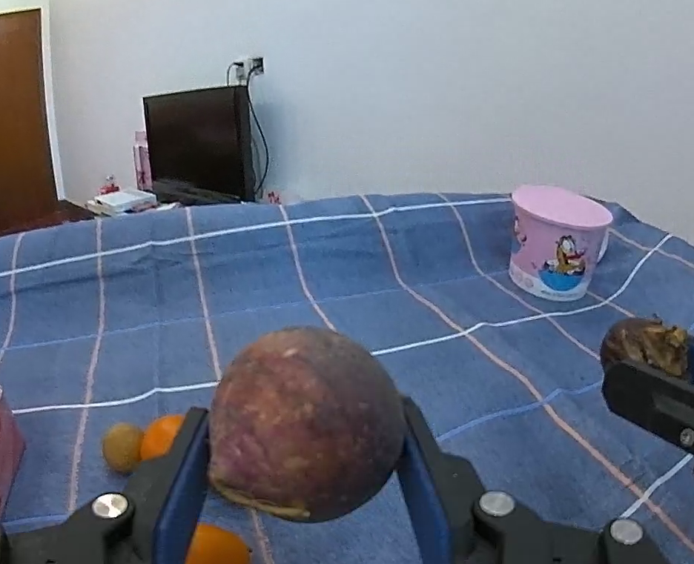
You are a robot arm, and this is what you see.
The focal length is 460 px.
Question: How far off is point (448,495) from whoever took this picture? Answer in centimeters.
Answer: Approx. 8.1 centimeters

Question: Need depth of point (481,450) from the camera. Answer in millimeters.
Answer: Approx. 217 millimeters

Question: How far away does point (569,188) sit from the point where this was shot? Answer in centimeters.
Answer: Approx. 101.7 centimeters

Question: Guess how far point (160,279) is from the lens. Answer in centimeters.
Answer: Approx. 36.8 centimeters

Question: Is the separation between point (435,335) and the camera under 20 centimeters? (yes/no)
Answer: No

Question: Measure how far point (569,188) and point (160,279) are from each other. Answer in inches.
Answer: Approx. 39.2 inches

